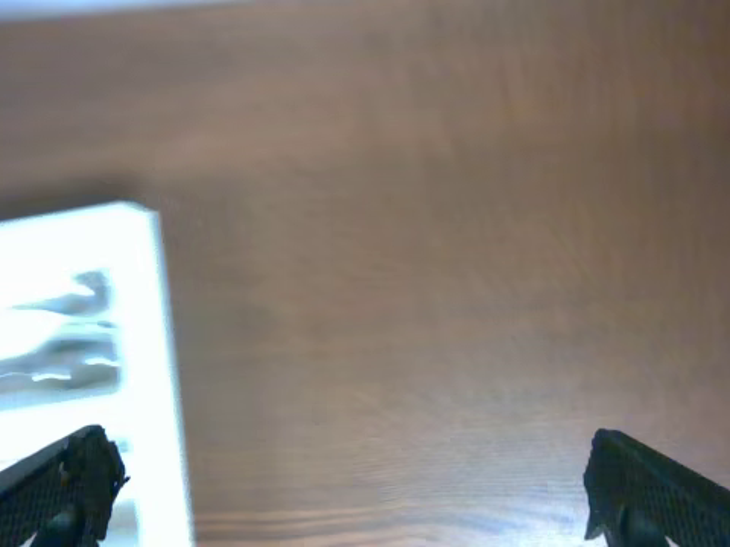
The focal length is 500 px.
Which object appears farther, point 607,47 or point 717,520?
point 607,47

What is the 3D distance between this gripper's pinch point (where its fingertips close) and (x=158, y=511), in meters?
0.250

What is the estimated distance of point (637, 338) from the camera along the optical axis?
351 mm

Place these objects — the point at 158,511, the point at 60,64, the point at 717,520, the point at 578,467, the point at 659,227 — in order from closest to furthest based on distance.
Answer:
the point at 717,520
the point at 158,511
the point at 578,467
the point at 659,227
the point at 60,64

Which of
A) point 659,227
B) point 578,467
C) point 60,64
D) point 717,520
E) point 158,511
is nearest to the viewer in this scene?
point 717,520

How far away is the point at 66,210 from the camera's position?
14.99 inches

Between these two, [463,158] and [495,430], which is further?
[463,158]

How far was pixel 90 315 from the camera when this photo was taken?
0.343 metres

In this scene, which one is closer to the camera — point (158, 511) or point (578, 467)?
point (158, 511)

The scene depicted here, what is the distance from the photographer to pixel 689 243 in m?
0.361

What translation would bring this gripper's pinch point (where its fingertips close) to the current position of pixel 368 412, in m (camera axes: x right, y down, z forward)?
(0.006, 0.064, 0.254)

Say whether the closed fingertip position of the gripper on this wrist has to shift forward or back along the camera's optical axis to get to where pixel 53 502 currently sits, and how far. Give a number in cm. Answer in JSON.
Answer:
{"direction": "back", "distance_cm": 2.1}

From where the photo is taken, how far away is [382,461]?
0.343m

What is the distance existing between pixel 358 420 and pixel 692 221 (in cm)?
28.2

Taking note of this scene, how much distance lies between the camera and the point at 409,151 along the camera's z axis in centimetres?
38.0

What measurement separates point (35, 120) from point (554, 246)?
1.390 feet

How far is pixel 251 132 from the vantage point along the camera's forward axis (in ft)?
1.269

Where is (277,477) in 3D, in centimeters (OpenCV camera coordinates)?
(-6.1, 14.3, 34.3)

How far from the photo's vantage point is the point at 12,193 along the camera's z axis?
384 mm

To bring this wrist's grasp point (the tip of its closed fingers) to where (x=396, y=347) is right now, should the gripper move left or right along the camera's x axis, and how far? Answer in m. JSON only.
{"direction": "right", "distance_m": 0.026}

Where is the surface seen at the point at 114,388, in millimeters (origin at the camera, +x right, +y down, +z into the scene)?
(-174, 80, 336)

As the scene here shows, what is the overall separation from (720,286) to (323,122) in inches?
12.35

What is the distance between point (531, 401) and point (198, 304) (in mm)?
250

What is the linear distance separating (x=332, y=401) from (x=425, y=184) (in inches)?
6.87

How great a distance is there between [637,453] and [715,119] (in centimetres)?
39.5

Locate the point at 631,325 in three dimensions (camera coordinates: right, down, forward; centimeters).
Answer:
(18.8, 3.7, 35.3)

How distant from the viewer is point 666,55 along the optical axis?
38.6cm
